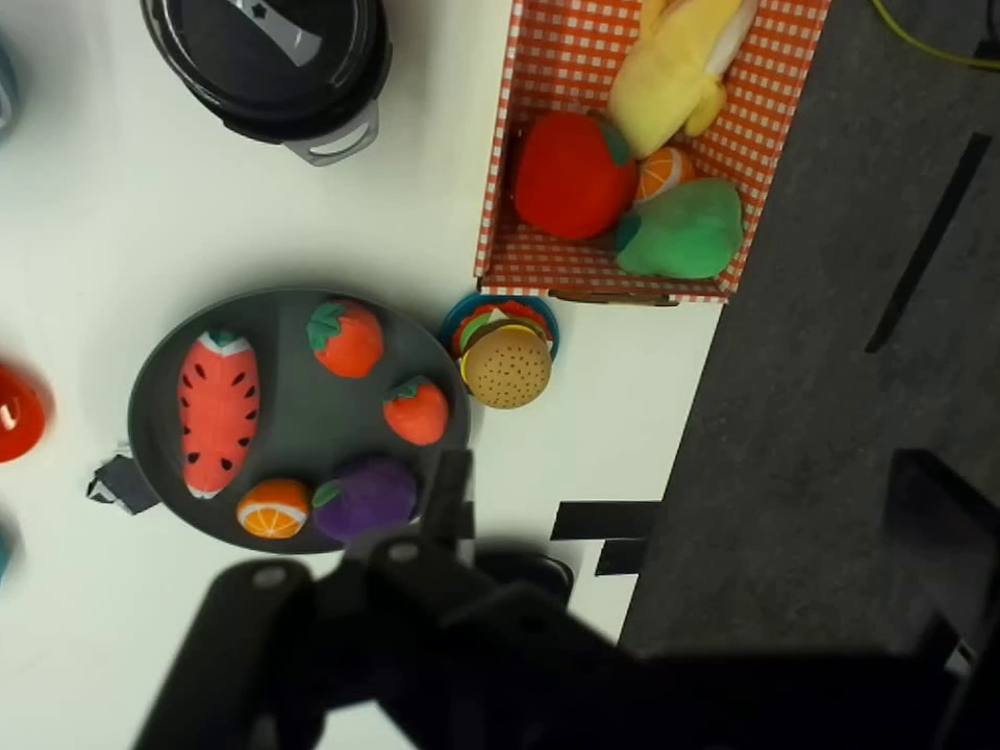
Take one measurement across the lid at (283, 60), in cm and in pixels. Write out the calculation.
Actual size ≈ 10.0 cm
Edge pixels: (168, 60), (369, 60)
Apparent size = 369 − 168 = 201 px
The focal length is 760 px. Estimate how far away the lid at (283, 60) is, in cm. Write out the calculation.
Depth = focal length × actual size / apparent size = 760 × 10.0 / 201 = 37.8 cm
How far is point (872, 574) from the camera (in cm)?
214.5
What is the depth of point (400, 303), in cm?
57.9
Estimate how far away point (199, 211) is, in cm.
51.3
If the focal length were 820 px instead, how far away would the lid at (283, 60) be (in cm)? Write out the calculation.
Depth = focal length × actual size / apparent size = 820 × 10.0 / 201 = 40.8 cm
